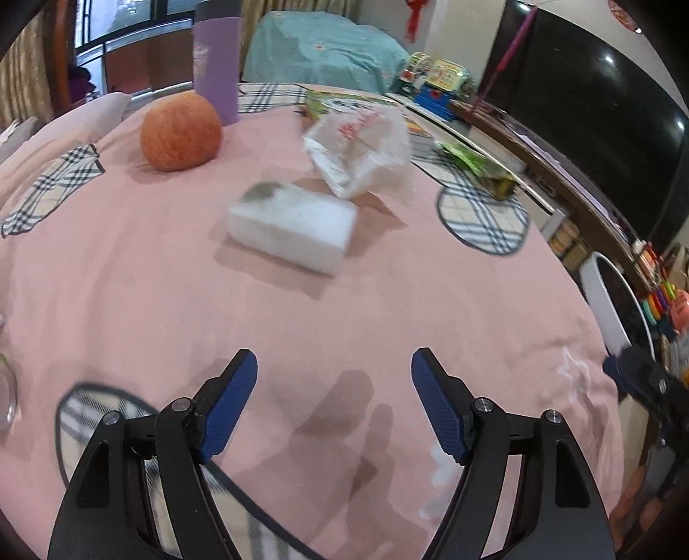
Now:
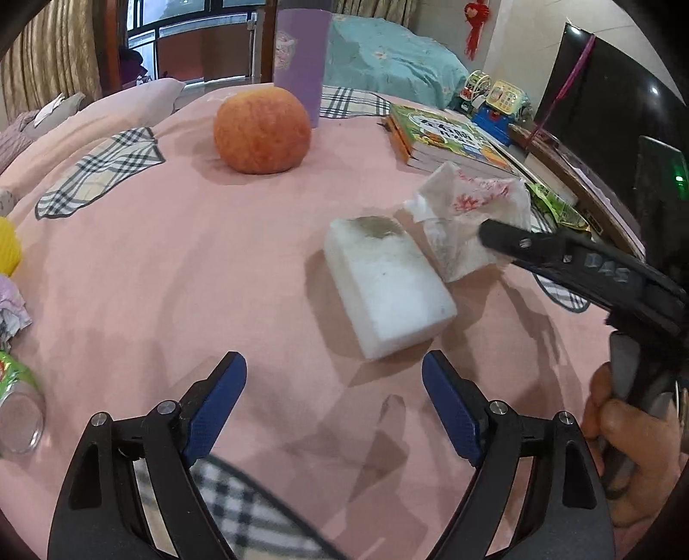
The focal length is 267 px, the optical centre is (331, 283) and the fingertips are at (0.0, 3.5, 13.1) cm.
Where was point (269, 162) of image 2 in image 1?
[184, 159]
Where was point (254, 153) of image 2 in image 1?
[172, 153]
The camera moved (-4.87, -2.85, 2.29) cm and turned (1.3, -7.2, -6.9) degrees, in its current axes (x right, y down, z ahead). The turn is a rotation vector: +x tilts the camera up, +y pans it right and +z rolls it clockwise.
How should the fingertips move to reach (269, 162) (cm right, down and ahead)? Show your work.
Match in image 1: (184, 159)
Lens distortion: too large to triangulate
Estimated depth ≈ 20.9 cm
Right of the camera ≈ -5.4 cm
Down from the camera ≈ -10.4 cm
Offset = (right, down, depth) − fingertips = (-5.4, -10.4, 20.9) − (0.0, 3.5, 13.1) = (-5.4, -13.9, 7.8) cm
Would the fingertips close on that exact spot? no
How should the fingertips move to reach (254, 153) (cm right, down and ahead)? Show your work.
Match in image 1: (172, 153)
Lens distortion: too large to triangulate
Estimated depth ≈ 19.9 cm
Right of the camera ≈ -6.5 cm
Down from the camera ≈ -11.0 cm
Offset = (right, down, depth) − fingertips = (-6.5, -11.0, 19.9) − (0.0, 3.5, 13.1) = (-6.5, -14.5, 6.8) cm
Would the fingertips close on that exact spot? no
